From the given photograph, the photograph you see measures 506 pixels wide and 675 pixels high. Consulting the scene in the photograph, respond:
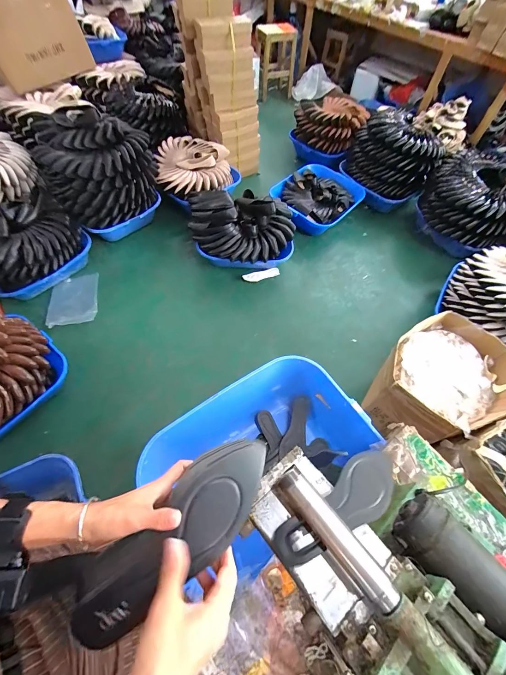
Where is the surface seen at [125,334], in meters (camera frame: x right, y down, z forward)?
(-0.767, -0.020, 1.728)

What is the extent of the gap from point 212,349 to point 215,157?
51.38 inches

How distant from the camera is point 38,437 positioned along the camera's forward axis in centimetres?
129.6

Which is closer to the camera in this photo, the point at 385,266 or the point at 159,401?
the point at 159,401

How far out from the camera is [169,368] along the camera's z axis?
1.62m

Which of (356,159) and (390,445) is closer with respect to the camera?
(390,445)

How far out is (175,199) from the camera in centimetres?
186.0

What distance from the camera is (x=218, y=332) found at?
168.6 cm

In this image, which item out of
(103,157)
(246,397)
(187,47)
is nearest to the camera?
(246,397)

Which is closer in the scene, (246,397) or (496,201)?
(246,397)

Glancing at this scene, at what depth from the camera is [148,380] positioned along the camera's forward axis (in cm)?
156.8

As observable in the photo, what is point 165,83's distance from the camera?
1.91 metres

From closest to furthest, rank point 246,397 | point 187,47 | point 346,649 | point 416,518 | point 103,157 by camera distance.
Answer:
point 346,649, point 416,518, point 246,397, point 103,157, point 187,47

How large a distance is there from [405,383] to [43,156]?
209.1 cm

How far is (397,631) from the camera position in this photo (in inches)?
12.48

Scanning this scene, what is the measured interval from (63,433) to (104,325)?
2.082 feet

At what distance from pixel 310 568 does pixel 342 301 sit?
1396 mm

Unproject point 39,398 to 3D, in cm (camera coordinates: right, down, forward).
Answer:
(-90.2, 25.9, 121.8)

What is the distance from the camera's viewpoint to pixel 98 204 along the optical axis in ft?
5.42

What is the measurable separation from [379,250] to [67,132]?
6.268ft

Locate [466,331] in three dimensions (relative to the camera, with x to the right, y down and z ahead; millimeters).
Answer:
(876, -25, 1160)

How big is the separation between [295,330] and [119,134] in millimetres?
1403

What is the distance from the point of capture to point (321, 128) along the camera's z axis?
1.97 metres
